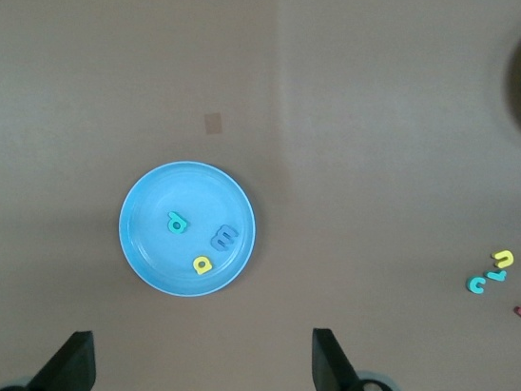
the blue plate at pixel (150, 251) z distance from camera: 55.3 cm
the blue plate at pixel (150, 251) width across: 19.8 cm
